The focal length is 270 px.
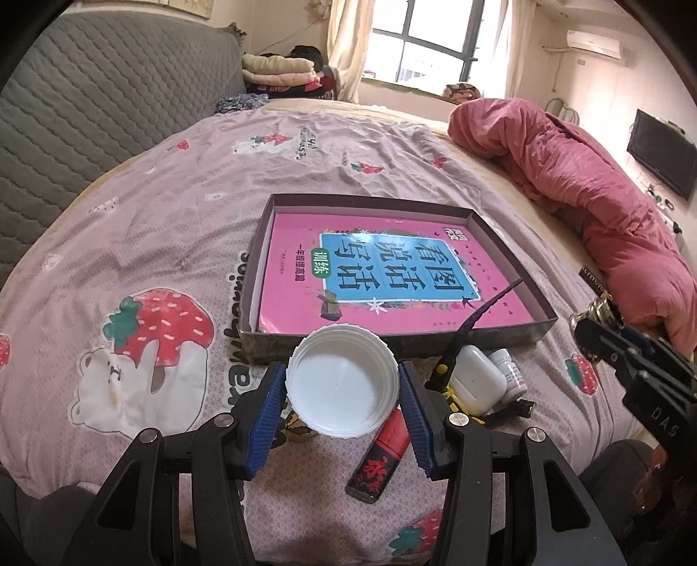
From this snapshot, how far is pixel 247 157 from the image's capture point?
479 mm

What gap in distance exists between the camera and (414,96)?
2206mm

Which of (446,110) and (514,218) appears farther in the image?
(446,110)

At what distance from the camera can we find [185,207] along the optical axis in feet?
1.053

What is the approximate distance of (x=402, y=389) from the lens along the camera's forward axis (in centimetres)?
10.3

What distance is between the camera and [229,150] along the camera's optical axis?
1.647ft

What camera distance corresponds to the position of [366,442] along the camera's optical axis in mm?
165

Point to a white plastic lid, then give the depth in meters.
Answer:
(342, 388), 0.110 meters

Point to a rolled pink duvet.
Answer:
[588,192]

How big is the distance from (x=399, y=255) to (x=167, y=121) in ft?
3.088

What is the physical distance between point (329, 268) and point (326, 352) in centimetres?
16.4

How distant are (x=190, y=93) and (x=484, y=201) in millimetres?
1130

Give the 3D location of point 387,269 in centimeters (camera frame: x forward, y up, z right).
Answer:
(28.0, 3.1, 4.6)

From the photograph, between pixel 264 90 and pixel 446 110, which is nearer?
pixel 264 90

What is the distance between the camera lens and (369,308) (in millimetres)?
240

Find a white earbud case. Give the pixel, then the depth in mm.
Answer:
(477,383), 187 mm

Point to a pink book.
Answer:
(392, 279)

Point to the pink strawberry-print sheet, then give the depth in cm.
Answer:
(131, 244), 25.2 cm

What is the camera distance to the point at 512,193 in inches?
25.22

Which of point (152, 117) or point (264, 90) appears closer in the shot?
point (152, 117)

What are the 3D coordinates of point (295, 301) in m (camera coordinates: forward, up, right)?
(0.235, -0.002, -0.043)

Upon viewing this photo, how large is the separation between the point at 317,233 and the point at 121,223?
0.959ft

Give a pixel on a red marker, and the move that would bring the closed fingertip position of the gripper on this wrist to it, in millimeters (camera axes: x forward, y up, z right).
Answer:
[378,457], offset (22, -69, 22)
